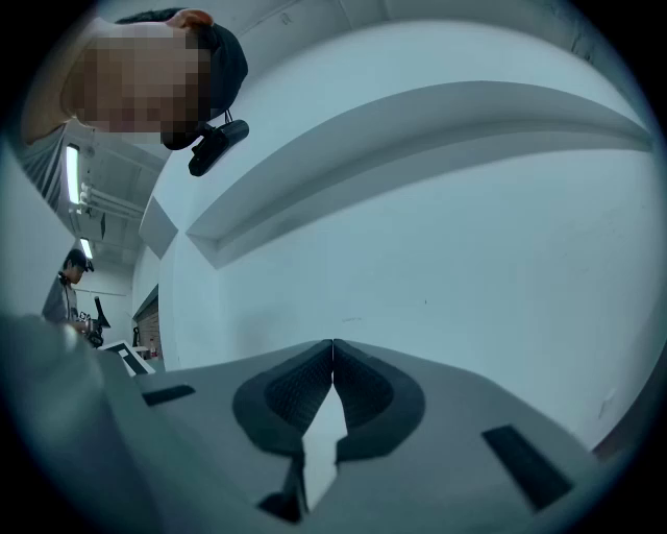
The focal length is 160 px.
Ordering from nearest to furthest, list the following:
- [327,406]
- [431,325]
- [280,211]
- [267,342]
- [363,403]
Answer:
[363,403] < [431,325] < [327,406] < [267,342] < [280,211]

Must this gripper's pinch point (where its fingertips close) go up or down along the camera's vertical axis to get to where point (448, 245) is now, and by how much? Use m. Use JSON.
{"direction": "up", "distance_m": 0.093}

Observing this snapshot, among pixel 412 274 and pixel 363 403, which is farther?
pixel 412 274

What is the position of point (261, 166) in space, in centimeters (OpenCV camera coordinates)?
(-19.5, -26.3, 36.4)

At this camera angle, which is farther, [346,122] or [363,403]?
[346,122]

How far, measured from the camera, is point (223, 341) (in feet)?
1.733

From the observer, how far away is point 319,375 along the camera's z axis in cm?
9.0

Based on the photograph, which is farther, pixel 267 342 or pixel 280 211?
pixel 280 211

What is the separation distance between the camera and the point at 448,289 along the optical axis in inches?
11.33

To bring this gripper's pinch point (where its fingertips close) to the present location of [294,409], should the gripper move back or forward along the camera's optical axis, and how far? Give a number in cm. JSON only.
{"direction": "back", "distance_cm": 3.9}

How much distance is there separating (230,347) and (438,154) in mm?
936

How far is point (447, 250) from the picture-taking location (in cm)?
29.9

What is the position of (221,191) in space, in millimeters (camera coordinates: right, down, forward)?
(-355, -230, 412)

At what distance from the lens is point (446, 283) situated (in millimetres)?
292

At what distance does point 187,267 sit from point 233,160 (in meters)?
0.440

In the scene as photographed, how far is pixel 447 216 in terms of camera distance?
1.006 ft

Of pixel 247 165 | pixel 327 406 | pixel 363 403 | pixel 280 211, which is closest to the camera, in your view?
pixel 363 403

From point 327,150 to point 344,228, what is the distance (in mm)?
220

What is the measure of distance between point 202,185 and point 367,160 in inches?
25.80

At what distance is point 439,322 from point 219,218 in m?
0.749

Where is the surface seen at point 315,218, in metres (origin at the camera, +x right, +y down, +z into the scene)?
(-0.053, -0.130, 0.439)

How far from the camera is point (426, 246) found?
318 millimetres

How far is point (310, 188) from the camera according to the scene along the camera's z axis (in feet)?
1.522

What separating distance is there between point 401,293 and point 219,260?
0.711m

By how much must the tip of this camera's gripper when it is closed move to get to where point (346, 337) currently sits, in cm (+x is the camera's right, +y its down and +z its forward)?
(3.7, 12.1, 24.8)

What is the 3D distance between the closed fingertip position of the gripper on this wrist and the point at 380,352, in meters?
0.265

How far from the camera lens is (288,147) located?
33.3 cm
